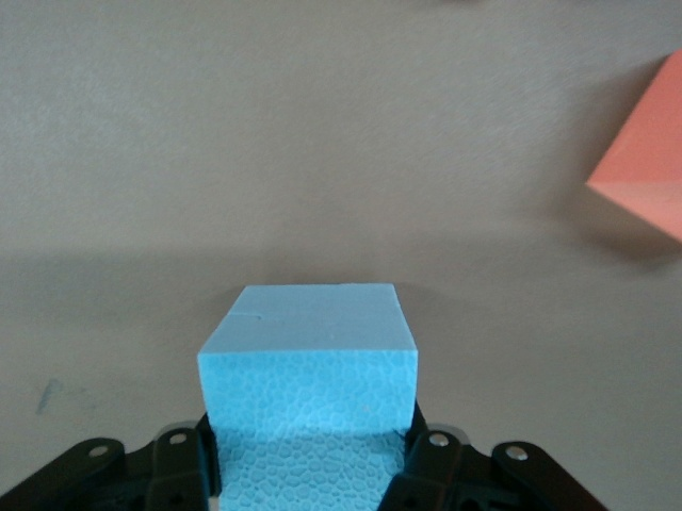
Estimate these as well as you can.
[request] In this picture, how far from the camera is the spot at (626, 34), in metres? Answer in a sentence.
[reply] From where the picture was taken, the spot at (626, 34) is about 0.159 metres away.
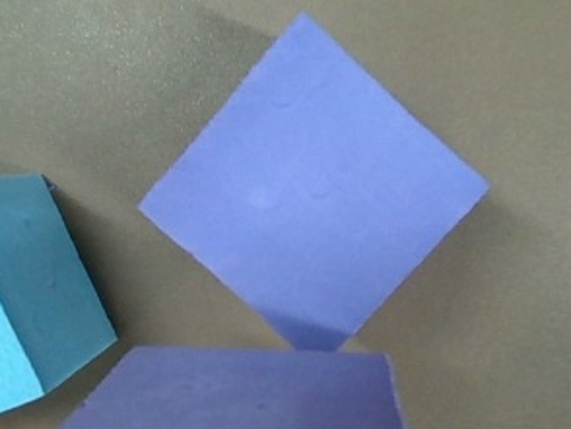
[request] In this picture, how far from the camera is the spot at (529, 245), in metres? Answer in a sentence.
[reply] From where the picture was taken, the spot at (529, 245) is about 0.236 metres away.
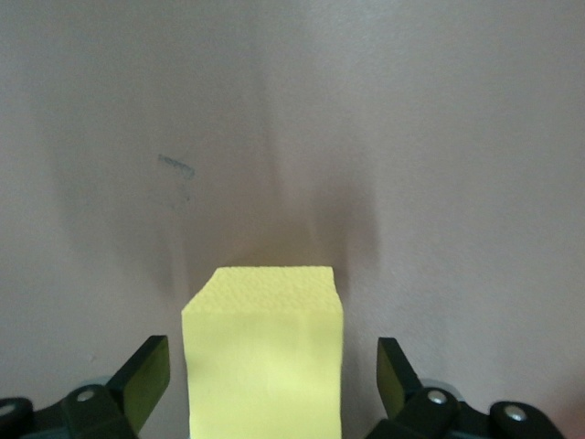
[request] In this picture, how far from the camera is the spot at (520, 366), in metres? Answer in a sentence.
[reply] From where the picture was taken, the spot at (520, 366) is about 0.191 metres away.
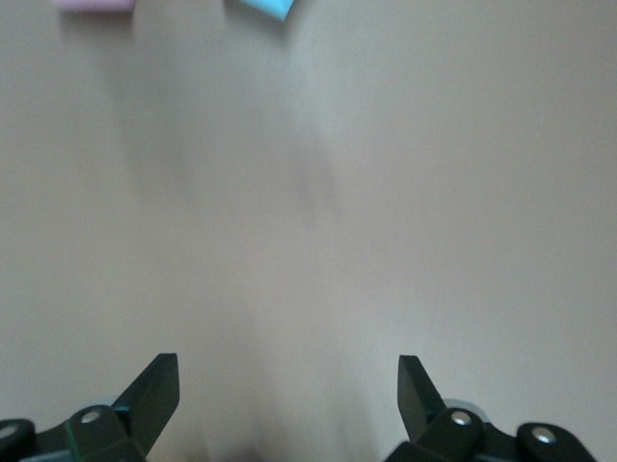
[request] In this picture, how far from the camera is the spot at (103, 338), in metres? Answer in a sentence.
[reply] From where the picture was taken, the spot at (103, 338) is about 0.327 metres away.
